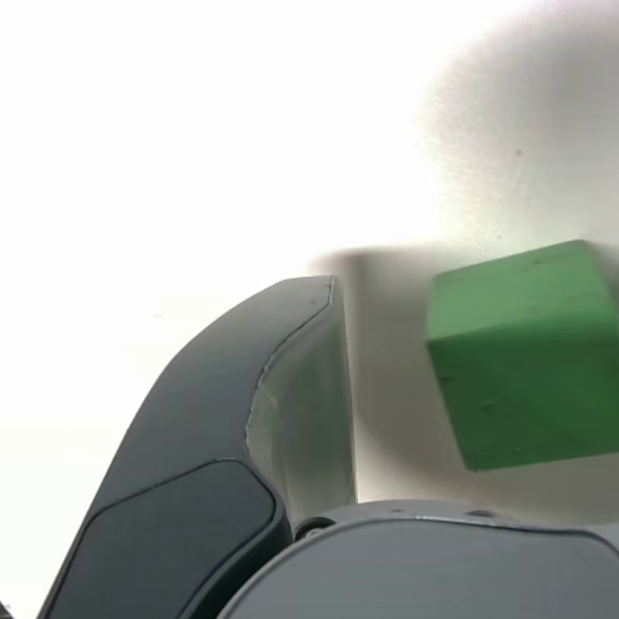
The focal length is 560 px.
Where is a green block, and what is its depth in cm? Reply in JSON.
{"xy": [522, 333], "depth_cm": 11.9}
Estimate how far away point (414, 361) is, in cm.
17.2
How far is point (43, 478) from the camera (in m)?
0.233
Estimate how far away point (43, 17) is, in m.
0.144
